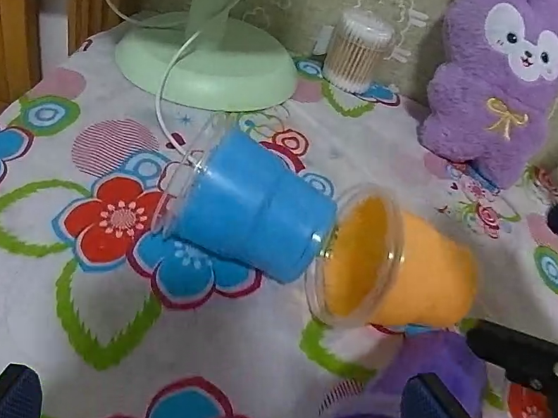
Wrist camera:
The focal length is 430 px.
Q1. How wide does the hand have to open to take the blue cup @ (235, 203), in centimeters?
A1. 8.1 centimeters or so.

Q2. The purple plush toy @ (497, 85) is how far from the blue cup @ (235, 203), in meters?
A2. I'd say 0.288 meters.

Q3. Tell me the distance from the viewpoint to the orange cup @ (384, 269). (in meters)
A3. Around 0.195 meters.

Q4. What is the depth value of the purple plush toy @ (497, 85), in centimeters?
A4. 31.0 centimeters.

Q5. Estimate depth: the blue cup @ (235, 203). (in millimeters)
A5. Estimated at 209 millimeters.

